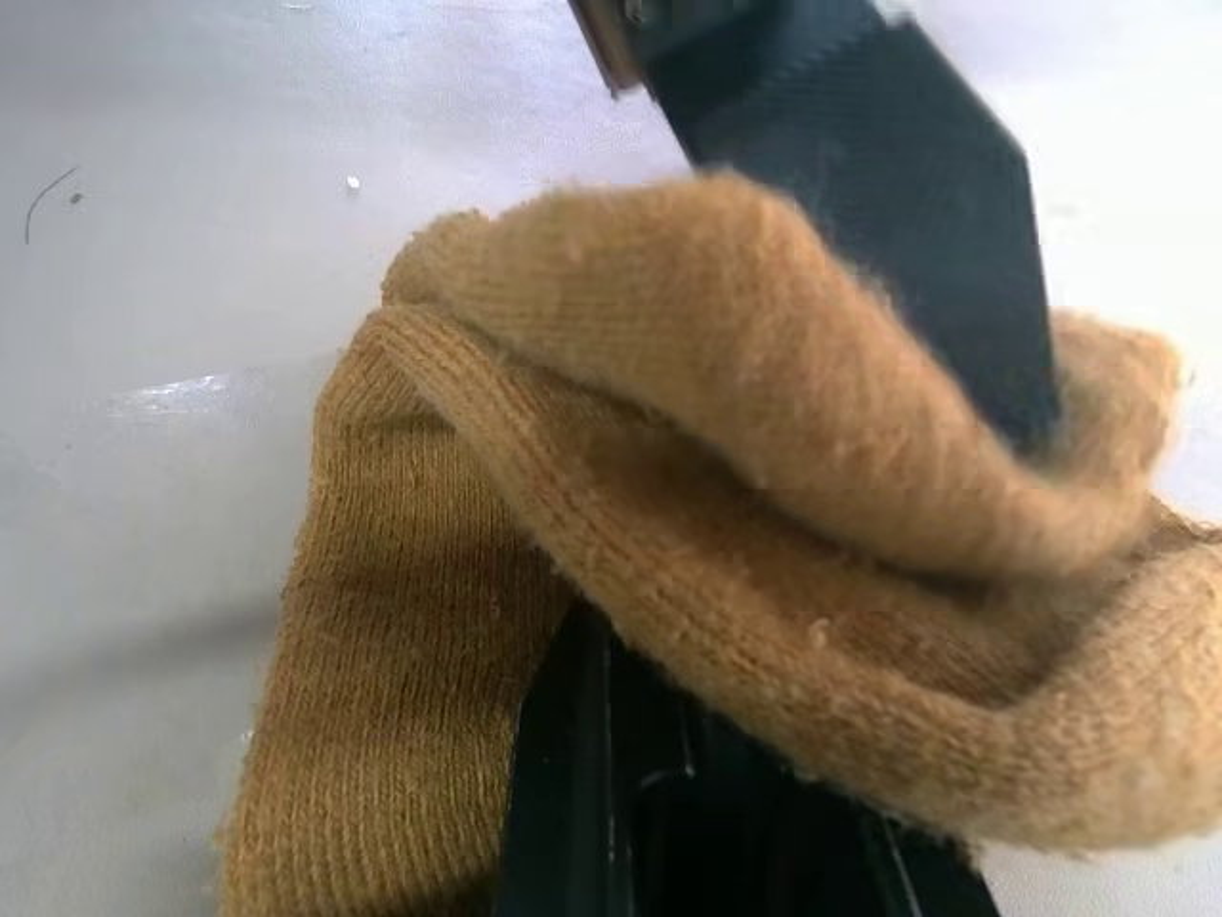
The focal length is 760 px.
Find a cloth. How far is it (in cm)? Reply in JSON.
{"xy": [634, 396], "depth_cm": 6.0}
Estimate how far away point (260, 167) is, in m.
0.130
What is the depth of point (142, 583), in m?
0.095
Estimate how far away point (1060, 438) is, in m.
0.062
